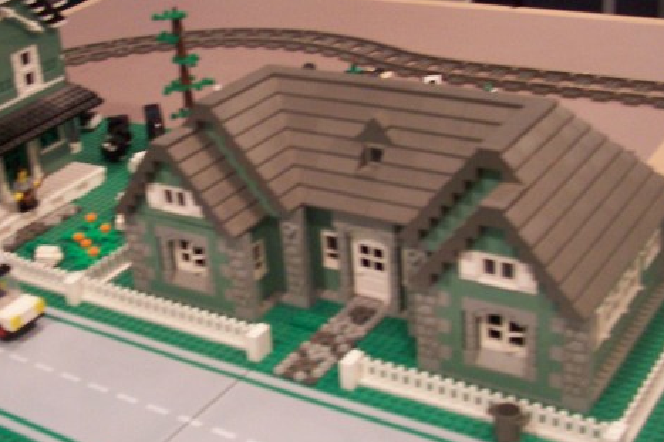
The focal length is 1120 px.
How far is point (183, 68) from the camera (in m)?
1.02
